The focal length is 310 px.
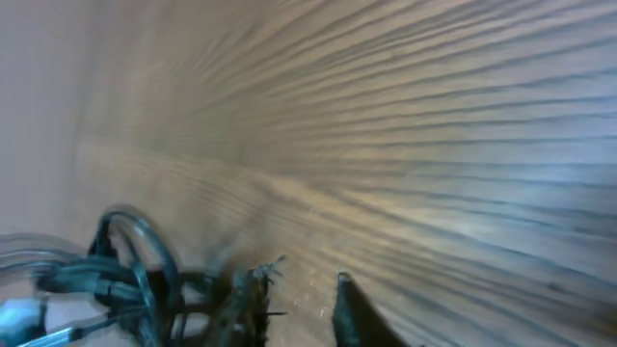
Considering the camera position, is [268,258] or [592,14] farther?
[268,258]

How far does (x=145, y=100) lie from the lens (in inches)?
16.66

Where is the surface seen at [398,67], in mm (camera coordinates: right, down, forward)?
(46, -52, 156)

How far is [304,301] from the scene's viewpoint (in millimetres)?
180

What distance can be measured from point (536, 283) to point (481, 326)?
2.6 cm

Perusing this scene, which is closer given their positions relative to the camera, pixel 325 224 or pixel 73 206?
pixel 325 224

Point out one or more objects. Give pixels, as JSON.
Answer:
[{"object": "cables", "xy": [126, 275]}]

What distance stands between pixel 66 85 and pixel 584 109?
880mm

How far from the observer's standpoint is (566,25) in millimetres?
111

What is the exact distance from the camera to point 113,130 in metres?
0.520

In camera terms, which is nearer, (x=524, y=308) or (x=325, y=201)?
(x=524, y=308)

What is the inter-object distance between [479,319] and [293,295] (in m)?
0.102

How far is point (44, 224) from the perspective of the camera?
679 mm

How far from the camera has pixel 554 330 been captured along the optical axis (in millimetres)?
103

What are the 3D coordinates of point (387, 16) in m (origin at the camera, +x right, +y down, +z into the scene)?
(0.043, -0.082, 0.165)

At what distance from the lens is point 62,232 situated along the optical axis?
0.698 meters

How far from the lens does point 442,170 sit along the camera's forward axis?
135mm

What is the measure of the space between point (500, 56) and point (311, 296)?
14.8 centimetres
